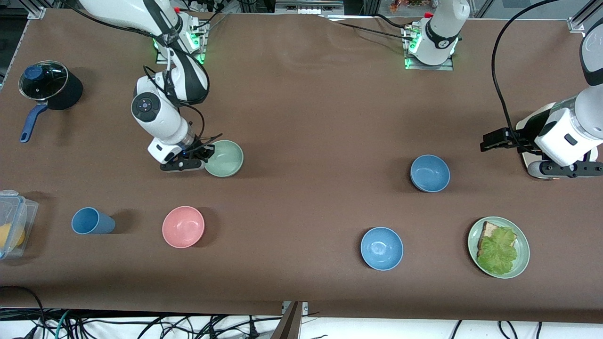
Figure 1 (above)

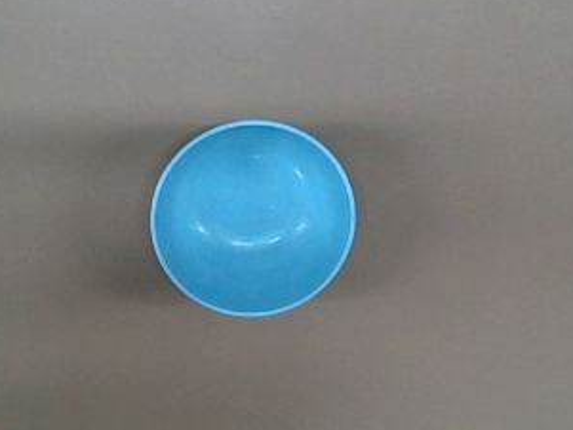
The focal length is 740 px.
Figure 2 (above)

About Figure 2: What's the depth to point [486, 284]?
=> I'd say 0.573 meters.
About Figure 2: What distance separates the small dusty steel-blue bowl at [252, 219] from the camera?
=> The camera is 0.525 meters from the small dusty steel-blue bowl at [252, 219].
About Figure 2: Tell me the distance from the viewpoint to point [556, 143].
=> Maybe 0.545 meters.
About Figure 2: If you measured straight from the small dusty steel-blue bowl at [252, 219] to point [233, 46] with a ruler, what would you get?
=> Looks like 0.122 meters.
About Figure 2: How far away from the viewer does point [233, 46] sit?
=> Maybe 0.500 meters.
